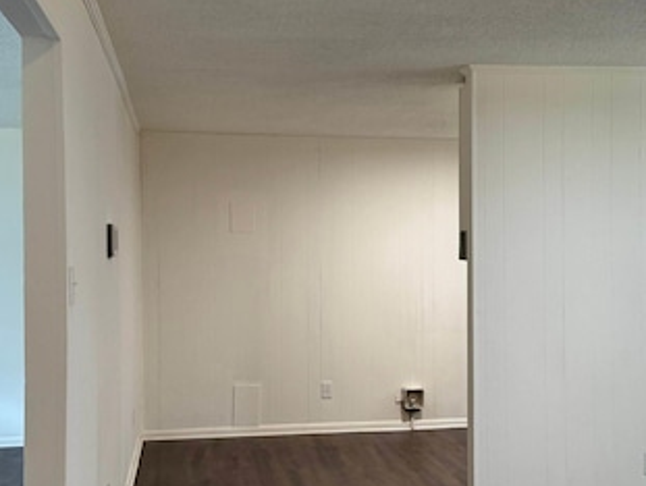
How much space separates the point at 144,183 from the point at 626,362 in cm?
383

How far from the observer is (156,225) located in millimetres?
6208

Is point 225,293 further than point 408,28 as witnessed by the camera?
Yes

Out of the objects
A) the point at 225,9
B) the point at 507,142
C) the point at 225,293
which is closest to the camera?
the point at 225,9

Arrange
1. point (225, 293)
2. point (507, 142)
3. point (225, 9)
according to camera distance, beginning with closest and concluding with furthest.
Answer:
point (225, 9)
point (507, 142)
point (225, 293)

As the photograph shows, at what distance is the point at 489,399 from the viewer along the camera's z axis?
392cm

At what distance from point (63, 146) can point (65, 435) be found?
2.67 ft

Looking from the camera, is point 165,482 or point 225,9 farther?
point 165,482

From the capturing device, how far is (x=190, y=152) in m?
6.28

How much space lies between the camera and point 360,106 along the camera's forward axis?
506cm

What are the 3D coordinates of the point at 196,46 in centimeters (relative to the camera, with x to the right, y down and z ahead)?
(-56, -88, 364)

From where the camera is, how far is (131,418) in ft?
16.6

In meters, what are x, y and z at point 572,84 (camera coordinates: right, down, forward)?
(1.27, -0.81, 4.00)

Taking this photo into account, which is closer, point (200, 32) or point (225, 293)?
point (200, 32)

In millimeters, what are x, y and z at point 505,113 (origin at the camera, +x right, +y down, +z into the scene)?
(923, -652, 3968)

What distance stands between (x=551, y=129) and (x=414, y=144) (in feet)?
8.31

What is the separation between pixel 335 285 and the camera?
6.38 meters

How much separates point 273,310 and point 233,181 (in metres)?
1.05

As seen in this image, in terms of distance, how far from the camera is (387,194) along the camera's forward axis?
6456 millimetres

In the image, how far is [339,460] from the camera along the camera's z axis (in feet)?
17.9

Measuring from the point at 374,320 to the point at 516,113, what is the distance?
9.21ft

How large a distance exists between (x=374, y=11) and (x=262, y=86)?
151 cm

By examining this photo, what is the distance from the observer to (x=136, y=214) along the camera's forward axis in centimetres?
560
